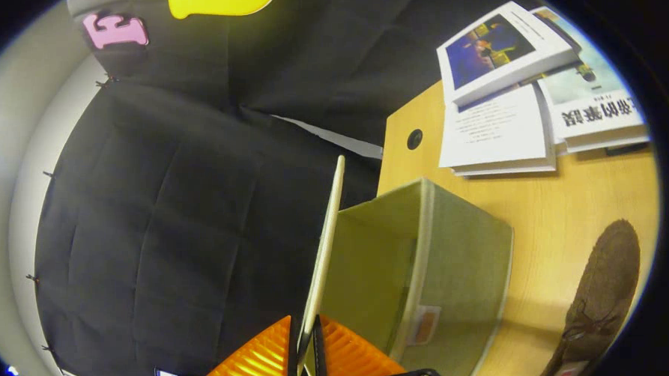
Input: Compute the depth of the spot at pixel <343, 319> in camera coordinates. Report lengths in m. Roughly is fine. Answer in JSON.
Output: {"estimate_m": 0.31}
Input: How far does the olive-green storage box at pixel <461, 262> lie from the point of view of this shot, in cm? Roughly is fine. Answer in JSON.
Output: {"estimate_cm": 19}
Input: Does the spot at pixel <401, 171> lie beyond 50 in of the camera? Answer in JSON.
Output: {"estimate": false}
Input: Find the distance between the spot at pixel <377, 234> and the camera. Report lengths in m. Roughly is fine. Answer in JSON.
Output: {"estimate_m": 0.38}
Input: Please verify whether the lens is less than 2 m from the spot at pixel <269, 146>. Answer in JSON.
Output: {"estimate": true}
